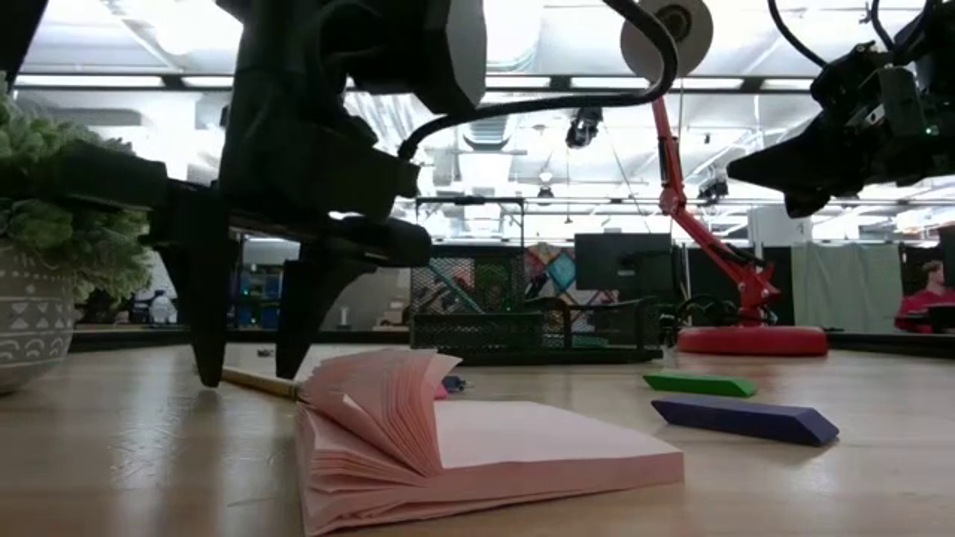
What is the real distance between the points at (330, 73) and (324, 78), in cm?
0.5
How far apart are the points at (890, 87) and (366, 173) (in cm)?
34.8
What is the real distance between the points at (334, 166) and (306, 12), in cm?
10.4
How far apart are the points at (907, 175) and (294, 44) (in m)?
0.457
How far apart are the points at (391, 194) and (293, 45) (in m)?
0.096
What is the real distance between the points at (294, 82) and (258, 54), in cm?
2.3
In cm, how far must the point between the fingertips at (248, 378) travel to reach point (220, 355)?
2.3
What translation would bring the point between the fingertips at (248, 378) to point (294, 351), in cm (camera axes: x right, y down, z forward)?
2.0, -1.2, 1.0
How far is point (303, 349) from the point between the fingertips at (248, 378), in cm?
3.0
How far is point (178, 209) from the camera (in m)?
0.209
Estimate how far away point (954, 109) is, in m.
0.369
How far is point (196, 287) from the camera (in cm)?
23.5
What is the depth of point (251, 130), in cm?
22.2
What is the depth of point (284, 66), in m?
0.241
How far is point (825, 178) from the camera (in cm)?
38.2
